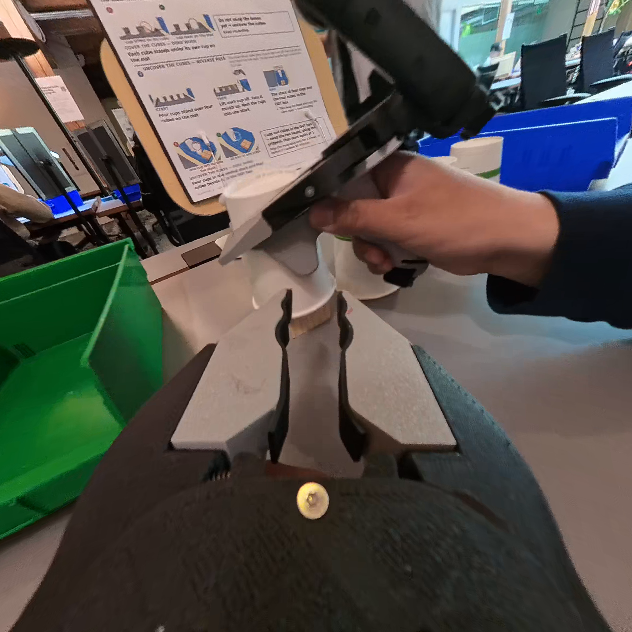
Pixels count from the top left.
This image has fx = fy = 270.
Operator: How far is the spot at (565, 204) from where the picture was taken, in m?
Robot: 0.149 m
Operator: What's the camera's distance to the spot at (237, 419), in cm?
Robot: 6.9 cm
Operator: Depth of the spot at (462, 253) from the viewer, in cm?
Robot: 16.7 cm
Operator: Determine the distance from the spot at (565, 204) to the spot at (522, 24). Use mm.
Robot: 8064 mm
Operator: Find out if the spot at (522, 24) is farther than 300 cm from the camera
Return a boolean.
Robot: True
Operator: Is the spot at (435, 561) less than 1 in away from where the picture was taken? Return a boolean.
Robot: False
